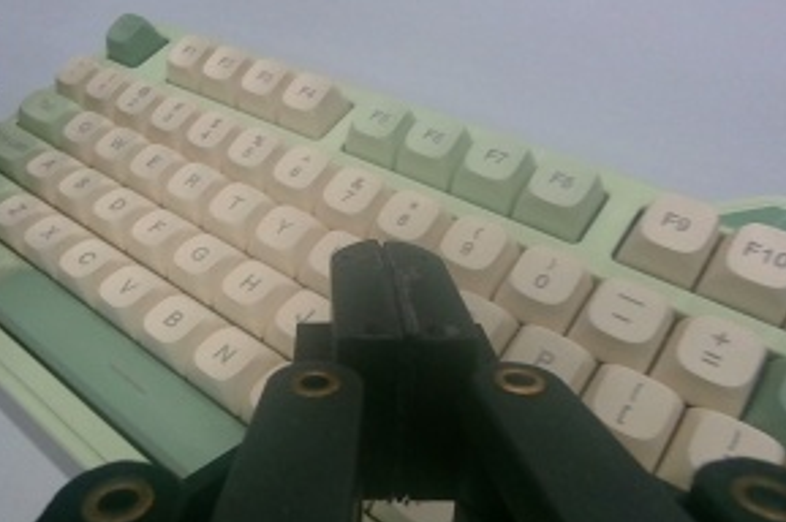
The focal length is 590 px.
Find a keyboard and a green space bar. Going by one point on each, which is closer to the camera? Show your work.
Keyboard: at (110, 246), depth: about 17.8 cm
Green space bar: at (161, 411), depth: about 13.5 cm
Compare the depths: 13.5 < 17.8
Closer to the camera: green space bar
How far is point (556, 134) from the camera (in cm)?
22.0
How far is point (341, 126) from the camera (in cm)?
18.9
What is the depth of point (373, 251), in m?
0.107
